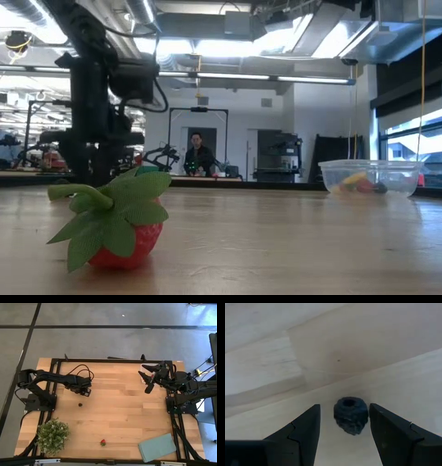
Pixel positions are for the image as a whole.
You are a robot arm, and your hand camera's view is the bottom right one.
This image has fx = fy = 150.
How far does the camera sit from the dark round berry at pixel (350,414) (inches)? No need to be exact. Around 4 inches
